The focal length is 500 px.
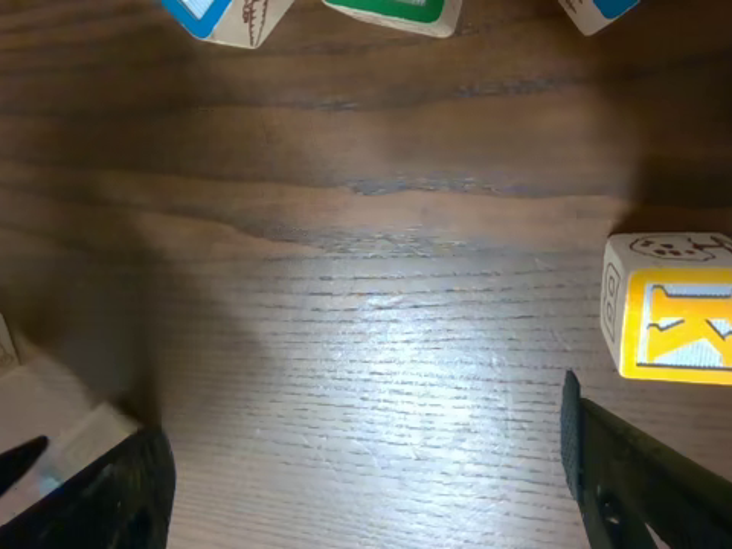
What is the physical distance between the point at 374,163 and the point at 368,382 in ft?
0.261

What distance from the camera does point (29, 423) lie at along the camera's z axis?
9.61 inches

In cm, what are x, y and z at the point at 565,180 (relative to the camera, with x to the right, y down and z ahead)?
(5.7, -2.7, 14.4)

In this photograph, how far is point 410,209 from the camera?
6.23 inches

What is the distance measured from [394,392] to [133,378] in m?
0.117

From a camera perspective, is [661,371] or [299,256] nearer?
[661,371]

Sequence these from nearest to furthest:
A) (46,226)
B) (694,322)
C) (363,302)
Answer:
1. (694,322)
2. (363,302)
3. (46,226)

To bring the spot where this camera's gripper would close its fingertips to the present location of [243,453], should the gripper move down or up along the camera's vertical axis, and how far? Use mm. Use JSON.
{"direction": "down", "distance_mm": 43}

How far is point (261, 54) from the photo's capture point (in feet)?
0.504

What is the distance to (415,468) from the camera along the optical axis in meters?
0.192

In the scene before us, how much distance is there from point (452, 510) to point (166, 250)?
150 millimetres

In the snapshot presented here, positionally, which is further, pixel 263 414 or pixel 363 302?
pixel 263 414

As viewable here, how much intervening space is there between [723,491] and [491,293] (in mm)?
101

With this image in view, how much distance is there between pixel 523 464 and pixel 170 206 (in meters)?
0.159

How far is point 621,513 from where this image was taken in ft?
0.268

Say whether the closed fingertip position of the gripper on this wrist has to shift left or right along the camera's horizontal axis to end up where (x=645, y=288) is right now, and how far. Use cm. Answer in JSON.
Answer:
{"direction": "right", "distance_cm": 6.9}

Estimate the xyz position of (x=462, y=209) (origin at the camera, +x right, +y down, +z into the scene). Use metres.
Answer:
(0.030, -0.020, 0.154)

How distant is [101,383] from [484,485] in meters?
0.171

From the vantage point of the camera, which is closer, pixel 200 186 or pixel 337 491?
pixel 200 186

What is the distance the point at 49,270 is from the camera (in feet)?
0.675

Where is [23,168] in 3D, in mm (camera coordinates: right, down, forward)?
(-137, -42, 191)

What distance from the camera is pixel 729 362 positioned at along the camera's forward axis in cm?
12.0

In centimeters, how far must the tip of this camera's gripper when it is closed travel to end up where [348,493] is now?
12.4

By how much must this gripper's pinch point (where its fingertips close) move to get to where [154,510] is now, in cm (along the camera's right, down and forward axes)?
(-3.4, 0.7, -0.9)

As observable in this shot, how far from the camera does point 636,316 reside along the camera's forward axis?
0.122 metres

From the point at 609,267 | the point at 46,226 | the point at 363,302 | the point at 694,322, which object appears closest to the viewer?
the point at 694,322

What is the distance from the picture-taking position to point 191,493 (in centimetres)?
23.0
